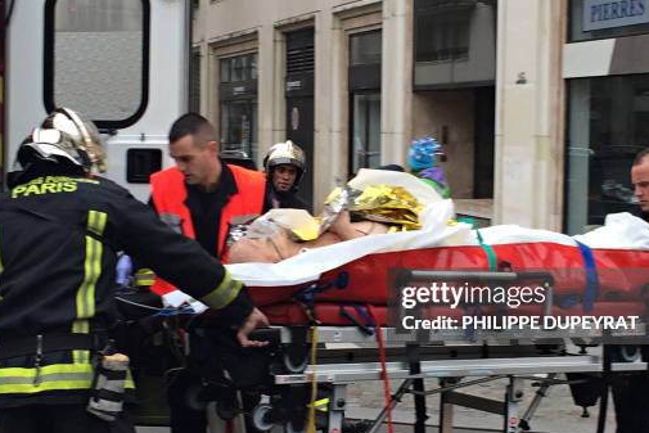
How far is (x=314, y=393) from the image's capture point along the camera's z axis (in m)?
4.09

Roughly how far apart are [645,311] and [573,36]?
964 centimetres

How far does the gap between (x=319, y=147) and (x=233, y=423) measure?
17467 mm

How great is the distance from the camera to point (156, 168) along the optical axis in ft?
20.6

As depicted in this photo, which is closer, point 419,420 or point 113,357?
point 113,357

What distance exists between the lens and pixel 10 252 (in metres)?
3.55

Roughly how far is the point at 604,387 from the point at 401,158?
13.7 m

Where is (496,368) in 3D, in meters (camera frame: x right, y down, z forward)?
(0.65, 0.57, 4.30)

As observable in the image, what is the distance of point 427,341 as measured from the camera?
13.7 ft

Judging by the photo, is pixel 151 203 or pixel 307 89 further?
pixel 307 89

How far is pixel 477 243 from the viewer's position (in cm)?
431

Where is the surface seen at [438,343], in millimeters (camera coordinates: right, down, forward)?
(428, 476, 4264)

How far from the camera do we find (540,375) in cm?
461

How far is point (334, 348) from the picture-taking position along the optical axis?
4.19 m

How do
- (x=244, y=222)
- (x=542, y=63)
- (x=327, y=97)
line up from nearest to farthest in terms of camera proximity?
(x=244, y=222) → (x=542, y=63) → (x=327, y=97)

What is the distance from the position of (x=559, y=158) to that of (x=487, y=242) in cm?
987

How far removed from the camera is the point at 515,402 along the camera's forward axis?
178 inches

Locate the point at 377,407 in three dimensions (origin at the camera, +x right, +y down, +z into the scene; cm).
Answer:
(35, 126, 748)

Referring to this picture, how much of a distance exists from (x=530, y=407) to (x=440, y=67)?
12.7 meters

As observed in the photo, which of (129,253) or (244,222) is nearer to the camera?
(129,253)

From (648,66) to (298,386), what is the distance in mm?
9252

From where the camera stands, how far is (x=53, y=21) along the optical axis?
20.6ft

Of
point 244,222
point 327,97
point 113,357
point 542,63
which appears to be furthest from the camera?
point 327,97
